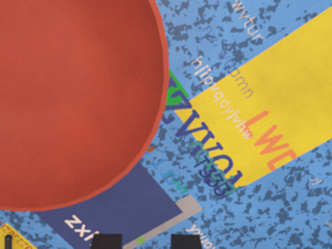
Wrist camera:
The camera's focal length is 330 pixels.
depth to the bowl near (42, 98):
229 mm
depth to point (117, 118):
220 mm
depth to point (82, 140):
231 mm
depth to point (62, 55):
216 mm
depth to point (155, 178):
263 mm
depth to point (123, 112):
217 mm
